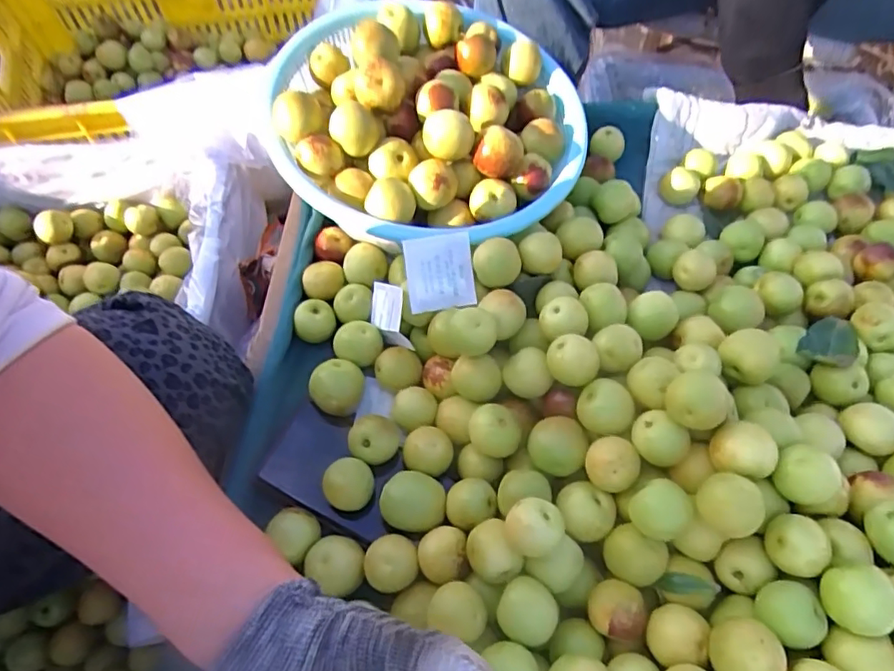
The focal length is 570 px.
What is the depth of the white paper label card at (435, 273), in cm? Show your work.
Endpoints: (433, 235), (442, 310)
Real size ≈ 5.7 cm
Apparent size = √((442 - 433)² + (310 - 235)²) = 76 px
Depth = focal length × real size / apparent size = 570 × 5.7 / 76 = 42.8 cm
